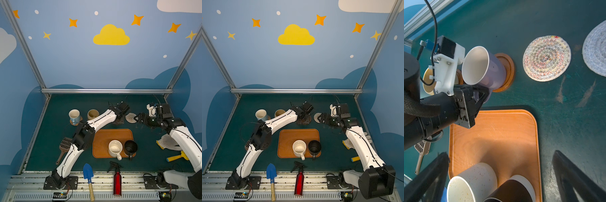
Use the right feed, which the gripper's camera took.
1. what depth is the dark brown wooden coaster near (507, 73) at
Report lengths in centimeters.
31.0cm
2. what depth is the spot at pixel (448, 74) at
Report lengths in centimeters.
18.6cm
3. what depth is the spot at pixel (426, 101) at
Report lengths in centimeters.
15.8cm
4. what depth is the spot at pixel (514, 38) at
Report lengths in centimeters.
31.9cm
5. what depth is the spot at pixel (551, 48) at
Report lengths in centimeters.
26.6cm
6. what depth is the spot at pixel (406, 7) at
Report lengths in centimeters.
44.8cm
